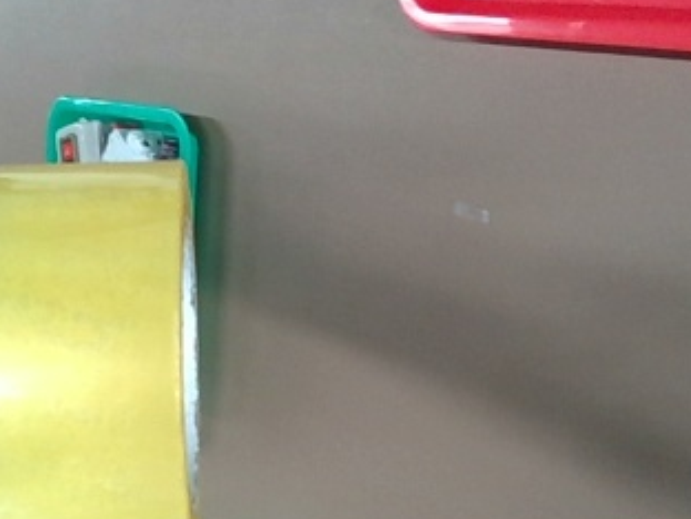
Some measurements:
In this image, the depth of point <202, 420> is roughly 859 mm.
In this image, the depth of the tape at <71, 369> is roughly 269 mm.
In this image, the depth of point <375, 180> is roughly 684 mm.
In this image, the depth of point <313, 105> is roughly 723 mm.
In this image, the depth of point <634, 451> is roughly 558 mm.
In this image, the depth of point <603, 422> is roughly 570 mm.
